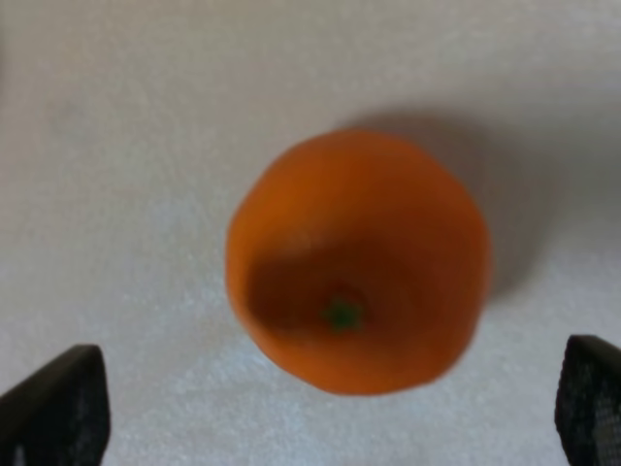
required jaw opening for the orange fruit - 6.8 cm
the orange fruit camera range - 13.8 cm
